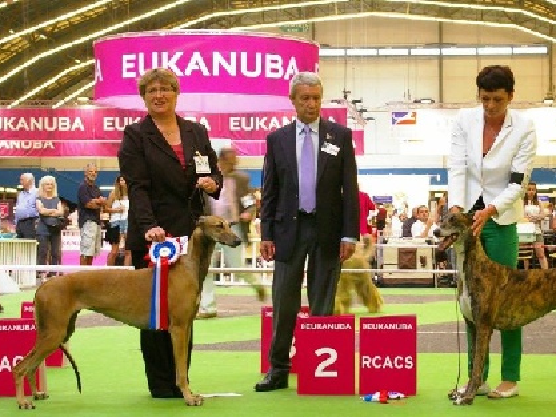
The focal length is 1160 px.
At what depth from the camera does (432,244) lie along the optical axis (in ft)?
54.2

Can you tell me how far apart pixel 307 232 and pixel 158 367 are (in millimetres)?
979

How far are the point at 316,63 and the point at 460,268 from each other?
503cm

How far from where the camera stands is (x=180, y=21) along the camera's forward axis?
35089 mm

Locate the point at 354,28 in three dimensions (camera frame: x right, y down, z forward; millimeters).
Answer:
(2489, -5896, 37812)

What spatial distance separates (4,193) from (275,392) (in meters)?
28.6

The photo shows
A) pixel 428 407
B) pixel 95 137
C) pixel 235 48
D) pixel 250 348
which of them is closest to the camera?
pixel 428 407

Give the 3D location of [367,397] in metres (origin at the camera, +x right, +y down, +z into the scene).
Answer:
(0.42, 0.88, 5.38)

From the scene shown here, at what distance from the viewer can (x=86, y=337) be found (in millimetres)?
8883

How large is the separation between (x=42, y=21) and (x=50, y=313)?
85.8ft

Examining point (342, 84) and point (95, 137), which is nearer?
point (95, 137)

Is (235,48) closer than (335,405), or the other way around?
(335,405)

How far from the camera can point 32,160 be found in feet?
137

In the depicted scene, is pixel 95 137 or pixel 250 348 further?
pixel 95 137

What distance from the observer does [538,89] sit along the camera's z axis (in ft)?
123

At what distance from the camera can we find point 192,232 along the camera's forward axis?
552 centimetres

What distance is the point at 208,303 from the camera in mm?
10606

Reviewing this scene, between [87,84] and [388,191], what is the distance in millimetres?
17257

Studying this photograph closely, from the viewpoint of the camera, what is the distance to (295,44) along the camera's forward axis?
31.9 feet

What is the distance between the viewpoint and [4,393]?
5610 mm

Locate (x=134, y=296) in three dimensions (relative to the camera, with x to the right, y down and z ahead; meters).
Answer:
(-0.64, 0.39, 5.20)

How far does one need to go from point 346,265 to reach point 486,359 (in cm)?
499

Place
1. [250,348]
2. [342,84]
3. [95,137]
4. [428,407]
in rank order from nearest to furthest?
[428,407]
[250,348]
[95,137]
[342,84]
